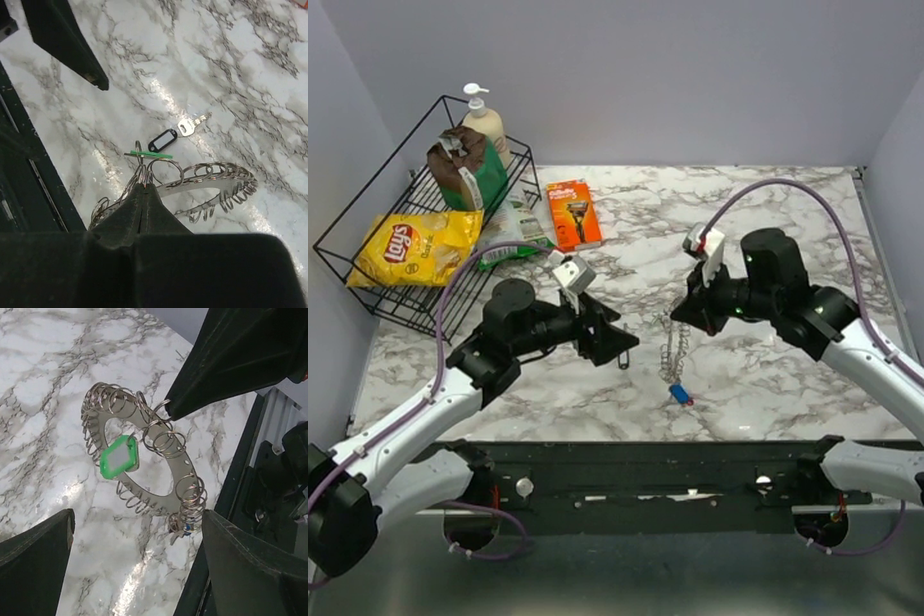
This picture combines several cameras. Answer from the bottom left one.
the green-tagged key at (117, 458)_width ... 2.2 cm
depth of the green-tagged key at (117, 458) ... 18.6 cm
